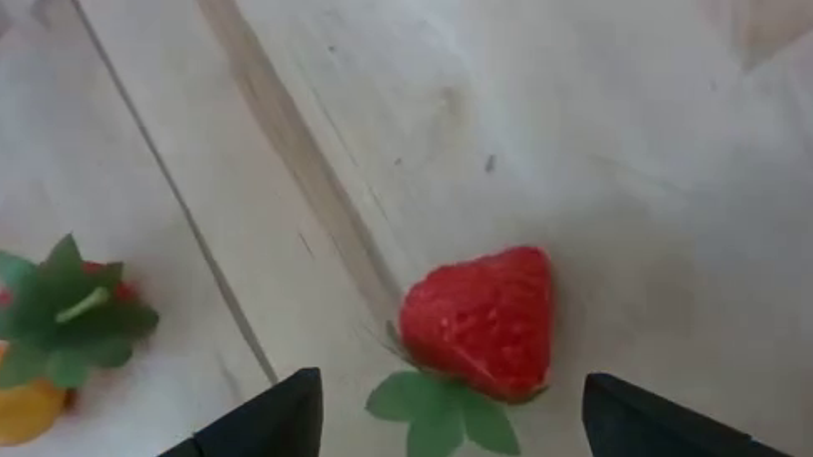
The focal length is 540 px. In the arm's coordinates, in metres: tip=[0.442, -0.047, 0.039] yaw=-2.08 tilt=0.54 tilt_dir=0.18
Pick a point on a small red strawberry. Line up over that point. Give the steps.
Small red strawberry: pixel (483, 319)
Where the gripper would land: (455, 392)
Offset right in the picture ≈ 0.007 m
Offset up in the picture ≈ 0.016 m
Picture right, in the arm's axes = (cos(yaw), sin(yaw)) = (cos(-2.08), sin(-2.08)) = (-0.487, -0.873)
Picture up, in the arm's axes = (-sin(yaw), cos(yaw)) = (0.873, -0.487)
Move = offset right × picture right + offset up × picture up = 0.007 × (-0.487, -0.873) + 0.016 × (0.873, -0.487) = (0.011, -0.014) m
New position = tip + move = (0.442, -0.047) + (0.011, -0.014) = (0.453, -0.061) m
Distance to move = √(0.011² + (-0.014)²) = 0.018 m
Lined up before the move (within 0.02 m)? 0.018 < 0.02, so yes
